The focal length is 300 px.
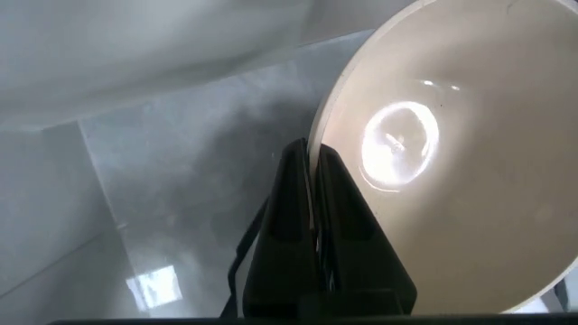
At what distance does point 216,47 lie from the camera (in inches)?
11.78

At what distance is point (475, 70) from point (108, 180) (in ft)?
2.13

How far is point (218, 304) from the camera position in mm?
676

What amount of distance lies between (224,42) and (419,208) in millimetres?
235

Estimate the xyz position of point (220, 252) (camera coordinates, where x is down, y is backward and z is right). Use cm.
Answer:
(18.8, -64.3, -14.6)

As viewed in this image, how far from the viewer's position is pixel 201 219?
0.63m

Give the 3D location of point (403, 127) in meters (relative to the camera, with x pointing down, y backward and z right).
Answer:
(-0.022, -0.166, 0.065)

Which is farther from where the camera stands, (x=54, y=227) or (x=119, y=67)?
(x=54, y=227)

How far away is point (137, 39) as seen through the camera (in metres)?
0.23

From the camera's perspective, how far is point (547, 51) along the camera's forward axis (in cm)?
13.1

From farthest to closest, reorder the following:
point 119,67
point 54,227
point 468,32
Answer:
point 54,227 → point 119,67 → point 468,32

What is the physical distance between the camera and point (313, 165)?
0.346 ft

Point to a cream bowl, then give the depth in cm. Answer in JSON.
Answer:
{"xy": [452, 153], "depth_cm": 16.9}

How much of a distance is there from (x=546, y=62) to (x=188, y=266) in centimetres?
66.8

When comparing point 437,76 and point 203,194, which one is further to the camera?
point 203,194

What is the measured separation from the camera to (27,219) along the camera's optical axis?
16.80 inches

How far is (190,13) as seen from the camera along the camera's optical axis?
20.6 centimetres

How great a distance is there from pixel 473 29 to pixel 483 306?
126 mm
